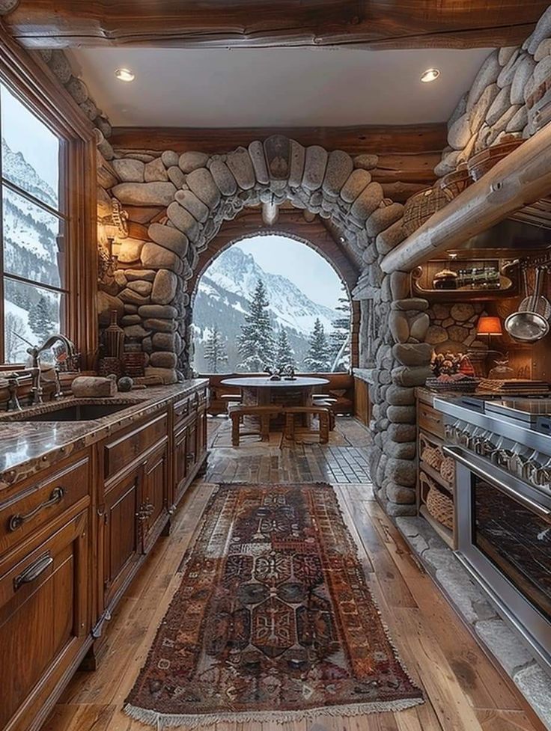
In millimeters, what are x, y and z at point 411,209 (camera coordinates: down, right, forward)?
(-1111, 969, 3254)

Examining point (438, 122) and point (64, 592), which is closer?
point (64, 592)

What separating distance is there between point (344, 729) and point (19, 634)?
1.01 metres

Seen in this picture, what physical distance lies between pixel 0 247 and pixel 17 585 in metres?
1.88

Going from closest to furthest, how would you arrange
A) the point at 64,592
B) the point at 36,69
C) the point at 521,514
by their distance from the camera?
the point at 64,592
the point at 521,514
the point at 36,69

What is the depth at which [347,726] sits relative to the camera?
1.43m

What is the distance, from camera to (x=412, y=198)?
334 centimetres

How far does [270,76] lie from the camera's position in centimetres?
311

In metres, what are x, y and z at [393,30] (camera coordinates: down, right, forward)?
(-1.72, 0.61, 2.34)

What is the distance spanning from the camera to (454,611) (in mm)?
2074

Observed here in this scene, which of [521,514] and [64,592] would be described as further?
[521,514]

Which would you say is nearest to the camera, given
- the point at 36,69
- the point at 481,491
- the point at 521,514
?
the point at 521,514

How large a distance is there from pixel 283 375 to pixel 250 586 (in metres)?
4.87

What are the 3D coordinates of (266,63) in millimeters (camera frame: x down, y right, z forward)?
(-1963, -56, 2967)

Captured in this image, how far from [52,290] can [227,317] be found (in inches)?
271

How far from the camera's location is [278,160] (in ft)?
12.2

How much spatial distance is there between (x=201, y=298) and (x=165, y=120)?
20.0ft

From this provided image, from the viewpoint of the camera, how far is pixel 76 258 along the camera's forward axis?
3291 millimetres

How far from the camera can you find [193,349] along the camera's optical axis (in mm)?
7770

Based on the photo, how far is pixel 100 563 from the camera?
1.68 m

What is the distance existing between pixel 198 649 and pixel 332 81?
3.46 meters

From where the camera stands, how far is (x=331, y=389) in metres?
8.67

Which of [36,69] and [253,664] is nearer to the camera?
[253,664]
